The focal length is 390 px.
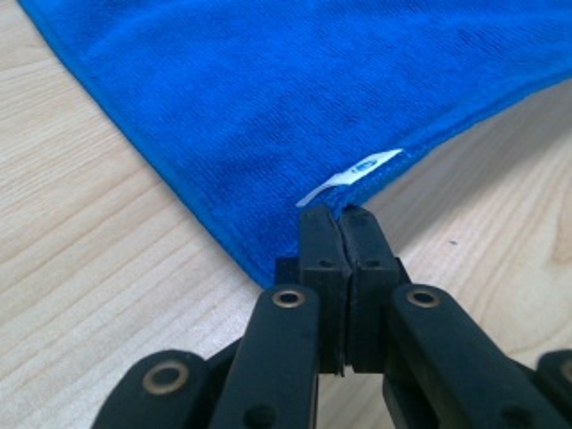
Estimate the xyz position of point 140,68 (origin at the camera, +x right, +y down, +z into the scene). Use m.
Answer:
(-0.067, -0.067, 0.179)

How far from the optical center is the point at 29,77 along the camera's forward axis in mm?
182

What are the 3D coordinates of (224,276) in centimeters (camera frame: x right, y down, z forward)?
(-2.1, 2.1, 13.2)

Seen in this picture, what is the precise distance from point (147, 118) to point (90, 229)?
0.174 ft

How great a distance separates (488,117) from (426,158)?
0.093ft

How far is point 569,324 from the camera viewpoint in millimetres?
123

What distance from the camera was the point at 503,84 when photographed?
6.28 inches

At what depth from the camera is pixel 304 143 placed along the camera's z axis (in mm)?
148

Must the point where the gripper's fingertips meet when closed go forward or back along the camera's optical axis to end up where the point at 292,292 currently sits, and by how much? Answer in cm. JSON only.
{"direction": "back", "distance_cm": 4.0}

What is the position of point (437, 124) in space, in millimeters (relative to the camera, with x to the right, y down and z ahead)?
(59, -35, 149)

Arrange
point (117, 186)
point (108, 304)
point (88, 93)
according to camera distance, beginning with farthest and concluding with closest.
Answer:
point (88, 93)
point (117, 186)
point (108, 304)

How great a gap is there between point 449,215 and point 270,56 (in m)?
0.105

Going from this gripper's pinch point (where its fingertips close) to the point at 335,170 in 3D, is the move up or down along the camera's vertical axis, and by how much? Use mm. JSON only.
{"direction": "up", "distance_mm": 23}

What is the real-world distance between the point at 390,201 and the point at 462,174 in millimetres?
33

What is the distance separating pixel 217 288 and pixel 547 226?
4.77 inches

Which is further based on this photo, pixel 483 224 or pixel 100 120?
pixel 100 120

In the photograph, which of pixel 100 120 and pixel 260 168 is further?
pixel 100 120

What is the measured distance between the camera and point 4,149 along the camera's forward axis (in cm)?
16.2

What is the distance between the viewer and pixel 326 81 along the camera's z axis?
168mm

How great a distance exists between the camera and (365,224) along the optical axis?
9.3 cm

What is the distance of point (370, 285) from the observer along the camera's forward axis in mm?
77

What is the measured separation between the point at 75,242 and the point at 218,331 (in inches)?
2.48

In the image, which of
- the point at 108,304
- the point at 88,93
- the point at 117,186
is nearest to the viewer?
the point at 108,304

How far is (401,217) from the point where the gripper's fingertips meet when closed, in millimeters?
43

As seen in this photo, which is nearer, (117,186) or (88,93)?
(117,186)

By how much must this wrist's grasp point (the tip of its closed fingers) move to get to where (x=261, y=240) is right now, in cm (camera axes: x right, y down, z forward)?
(-1.9, 0.1, 0.9)

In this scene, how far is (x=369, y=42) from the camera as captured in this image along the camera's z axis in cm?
17.8
